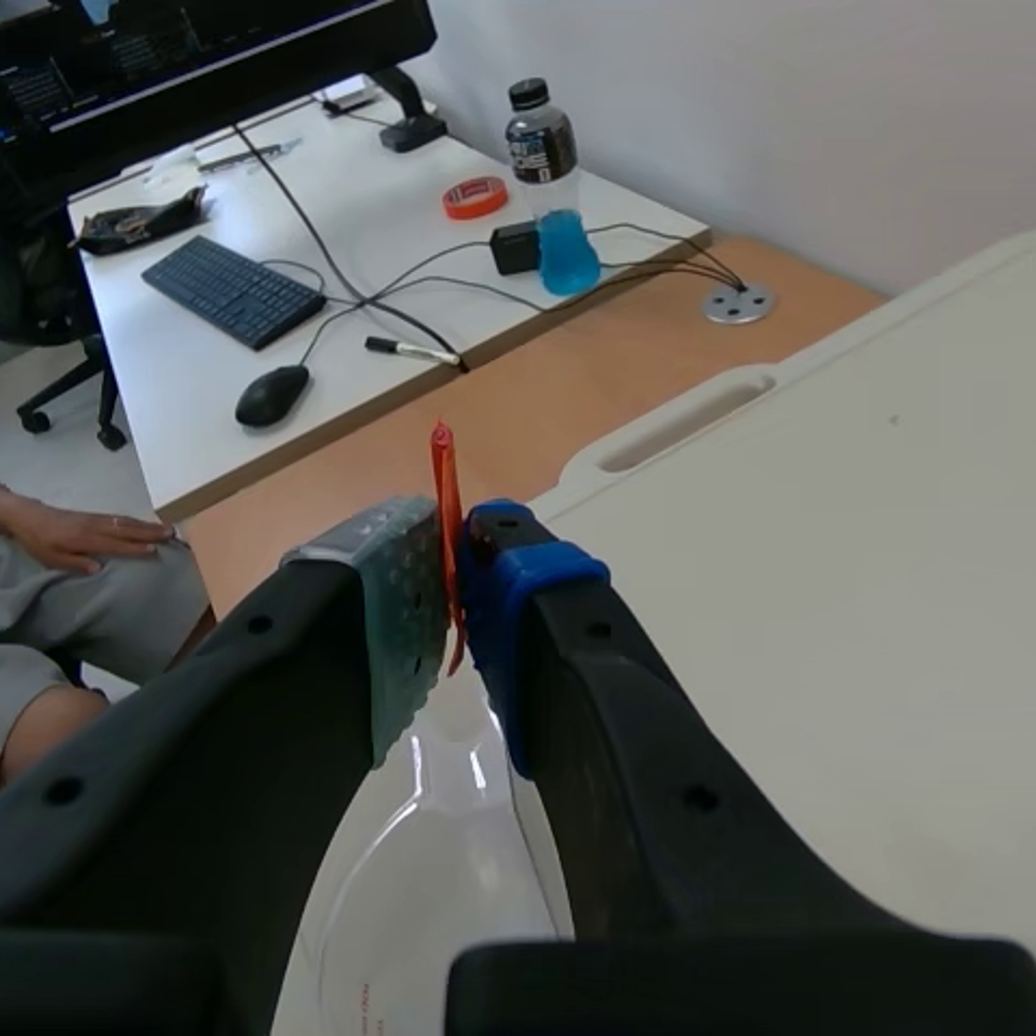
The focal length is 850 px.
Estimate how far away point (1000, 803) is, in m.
0.264
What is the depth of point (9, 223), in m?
2.017
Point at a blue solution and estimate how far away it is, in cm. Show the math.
Pixel: (570, 268)
Edge pixels: (567, 209), (573, 293)
Size in pixels = √((573 - 567)² + (293 - 209)²) = 84 px
True size ≈ 8.9 cm
Depth = focal length × true size / size in pixels = 850 × 8.9 / 84 = 90.1 cm
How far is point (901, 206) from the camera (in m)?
0.758
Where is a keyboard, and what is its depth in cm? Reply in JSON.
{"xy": [253, 303], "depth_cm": 108.0}
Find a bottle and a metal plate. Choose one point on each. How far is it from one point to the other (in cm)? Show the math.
Bottle: pixel (540, 139), depth ≈ 82.7 cm
Metal plate: pixel (728, 307), depth ≈ 86.4 cm
Offset across the image ≈ 24.8 cm
Depth offset = 86.4 - 82.7 = 3.7 cm
Straight-line distance = √(offset across the image² + depth offset²) = √(24.8² + 3.7²) = 25.1 cm
